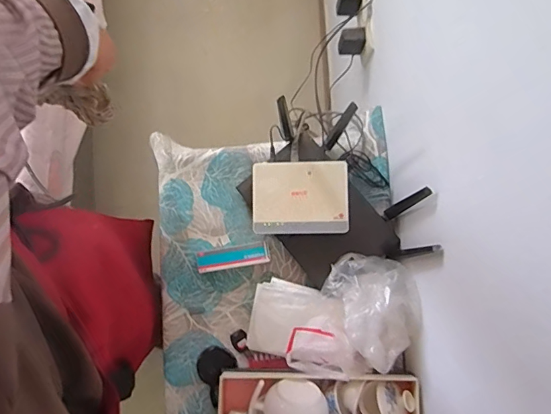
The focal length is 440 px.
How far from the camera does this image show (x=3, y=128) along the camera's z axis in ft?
0.754

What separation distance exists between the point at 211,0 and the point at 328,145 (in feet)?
3.790

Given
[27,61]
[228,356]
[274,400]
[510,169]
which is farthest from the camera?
[510,169]

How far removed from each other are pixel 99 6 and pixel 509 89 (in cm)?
133.7

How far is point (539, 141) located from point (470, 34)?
0.727 meters

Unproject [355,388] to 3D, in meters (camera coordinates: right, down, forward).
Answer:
(0.111, 0.251, 0.608)

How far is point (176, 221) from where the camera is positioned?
2.315 feet

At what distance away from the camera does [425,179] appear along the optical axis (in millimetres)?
1470

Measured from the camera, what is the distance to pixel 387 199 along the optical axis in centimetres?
71.6

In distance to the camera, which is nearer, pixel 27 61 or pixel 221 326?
pixel 27 61

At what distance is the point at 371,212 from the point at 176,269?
1.051ft

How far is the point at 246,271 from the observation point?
0.702 meters

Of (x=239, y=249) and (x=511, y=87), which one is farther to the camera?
(x=511, y=87)

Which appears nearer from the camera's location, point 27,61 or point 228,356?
point 27,61

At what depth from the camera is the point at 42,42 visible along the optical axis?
31.9 cm

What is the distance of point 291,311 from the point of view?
25.14 inches

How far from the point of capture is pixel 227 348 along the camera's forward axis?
2.232 ft

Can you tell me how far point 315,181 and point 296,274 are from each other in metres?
0.155

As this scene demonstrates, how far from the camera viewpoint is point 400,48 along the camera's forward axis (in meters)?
1.884

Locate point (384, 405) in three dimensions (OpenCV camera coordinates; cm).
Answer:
(15.0, 27.2, 60.1)

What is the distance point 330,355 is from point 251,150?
34.4cm

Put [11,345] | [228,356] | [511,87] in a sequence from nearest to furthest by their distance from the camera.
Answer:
[11,345] < [228,356] < [511,87]

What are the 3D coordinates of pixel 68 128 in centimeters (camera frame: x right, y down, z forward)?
(-47.9, -18.2, 101.4)
